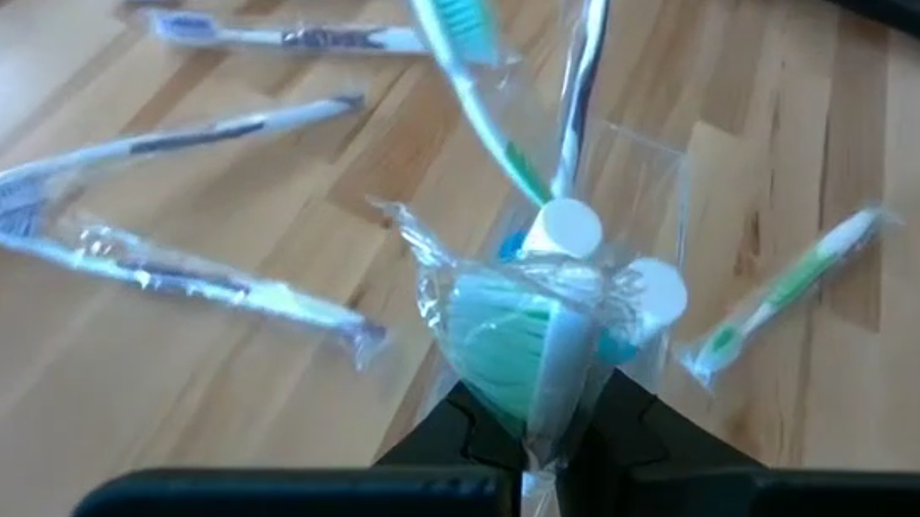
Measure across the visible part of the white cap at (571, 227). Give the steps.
True size ≈ 2.2 cm
Edges: (534, 224), (601, 231)
Apparent size = √((601 − 534)² + (231 − 224)²) = 67 px
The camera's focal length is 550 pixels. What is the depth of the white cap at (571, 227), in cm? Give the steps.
Distance = focal length × true size ÷ apparent size = 550 × 2.2 ÷ 67 = 18.1 cm
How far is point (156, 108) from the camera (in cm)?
28.4
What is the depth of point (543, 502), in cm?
22.7
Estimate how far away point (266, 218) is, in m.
0.266
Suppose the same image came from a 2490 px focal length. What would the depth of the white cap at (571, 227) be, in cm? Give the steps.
Distance = focal length × true size ÷ apparent size = 2490 × 2.2 ÷ 67 = 81.8 cm
